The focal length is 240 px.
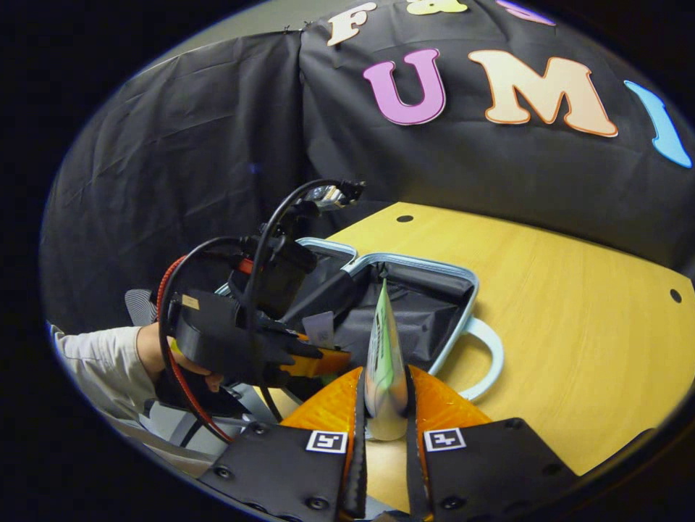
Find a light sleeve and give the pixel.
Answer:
(96, 356)

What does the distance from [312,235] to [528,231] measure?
92.0 cm

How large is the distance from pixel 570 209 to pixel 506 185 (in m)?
0.207

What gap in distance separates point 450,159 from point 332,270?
516 millimetres

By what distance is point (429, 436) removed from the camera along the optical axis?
0.056 metres

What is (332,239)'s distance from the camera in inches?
29.96

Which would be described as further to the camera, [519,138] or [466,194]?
[466,194]

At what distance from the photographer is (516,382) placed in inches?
8.21

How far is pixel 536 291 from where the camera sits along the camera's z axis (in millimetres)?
329

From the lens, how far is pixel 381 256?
44.6cm

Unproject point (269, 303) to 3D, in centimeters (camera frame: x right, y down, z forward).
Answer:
(-6.7, 3.9, 18.5)

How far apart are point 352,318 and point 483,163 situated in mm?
587

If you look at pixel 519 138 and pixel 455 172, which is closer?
pixel 519 138

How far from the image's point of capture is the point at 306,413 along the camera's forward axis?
8.2 centimetres

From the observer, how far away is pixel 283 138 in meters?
0.840

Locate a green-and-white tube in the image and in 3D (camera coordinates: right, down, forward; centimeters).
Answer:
[383,356], at (1.5, 4.8, 9.4)

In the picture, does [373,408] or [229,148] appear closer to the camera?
[373,408]

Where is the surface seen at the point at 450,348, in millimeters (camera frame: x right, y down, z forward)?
(116, 115, 230)

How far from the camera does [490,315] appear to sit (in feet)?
1.077
